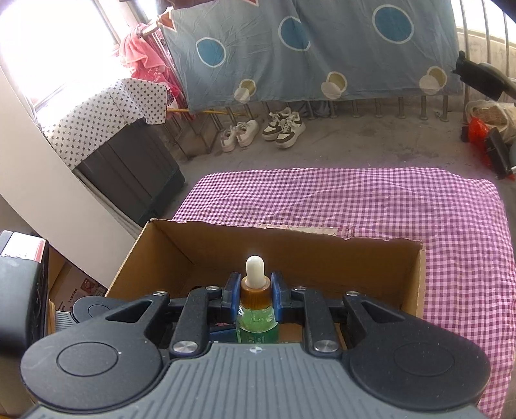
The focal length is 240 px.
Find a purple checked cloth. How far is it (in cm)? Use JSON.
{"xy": [386, 206], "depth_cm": 29.0}
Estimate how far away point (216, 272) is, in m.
0.321
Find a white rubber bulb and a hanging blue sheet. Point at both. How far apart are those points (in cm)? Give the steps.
White rubber bulb: at (254, 269), depth ≈ 12.4 cm
Hanging blue sheet: at (306, 48), depth ≈ 98.4 cm
Difference in the image plane ≈ 93.5 cm
Depth difference = 98.4 - 12.4 = 86.0 cm
Distance = √(difference in the image plane² + depth difference²) = √(93.5² + 86.0²) = 127.0 cm
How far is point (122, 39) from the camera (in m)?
1.219
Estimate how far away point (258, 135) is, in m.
1.460
